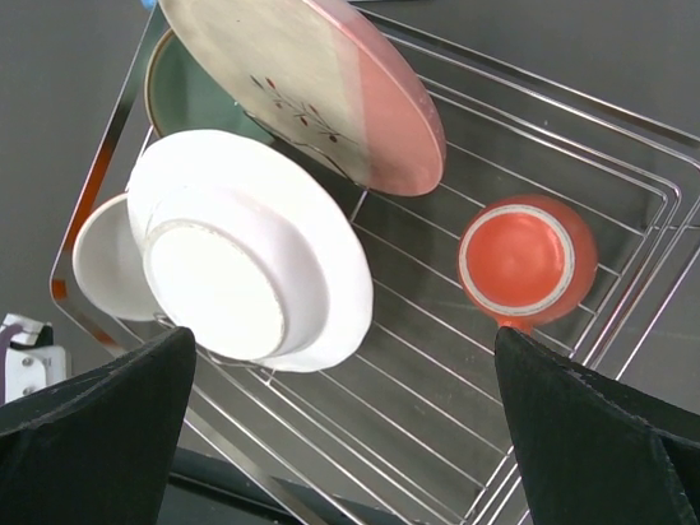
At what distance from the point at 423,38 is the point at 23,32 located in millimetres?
521

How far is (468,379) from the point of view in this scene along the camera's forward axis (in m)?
0.389

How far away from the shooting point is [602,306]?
34.6 cm

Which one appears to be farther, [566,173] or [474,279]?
[566,173]

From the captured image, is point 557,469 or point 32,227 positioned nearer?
point 557,469

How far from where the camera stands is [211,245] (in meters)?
0.317

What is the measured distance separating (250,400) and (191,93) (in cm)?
27.7

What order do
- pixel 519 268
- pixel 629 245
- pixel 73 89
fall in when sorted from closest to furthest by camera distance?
pixel 519 268 → pixel 629 245 → pixel 73 89

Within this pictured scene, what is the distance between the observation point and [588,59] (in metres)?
0.359

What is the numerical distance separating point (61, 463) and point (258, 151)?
0.828 ft

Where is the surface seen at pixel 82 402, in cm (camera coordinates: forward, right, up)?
(8.9, -4.8, -2.5)

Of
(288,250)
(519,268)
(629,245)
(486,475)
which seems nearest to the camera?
(519,268)

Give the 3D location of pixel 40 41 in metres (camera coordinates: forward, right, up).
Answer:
(0.608, -0.376, 0.269)

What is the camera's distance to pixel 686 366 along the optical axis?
0.330m

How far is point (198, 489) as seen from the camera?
50.4 cm

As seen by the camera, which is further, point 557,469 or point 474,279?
point 474,279

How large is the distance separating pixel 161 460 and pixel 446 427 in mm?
312

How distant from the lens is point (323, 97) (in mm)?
314

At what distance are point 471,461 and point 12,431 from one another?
1.213 feet

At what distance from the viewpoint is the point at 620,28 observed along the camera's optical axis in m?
0.351

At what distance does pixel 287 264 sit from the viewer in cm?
31.6

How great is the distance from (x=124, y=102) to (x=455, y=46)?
0.268 meters

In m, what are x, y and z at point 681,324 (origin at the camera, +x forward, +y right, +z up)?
(0.332, 0.225, -0.042)
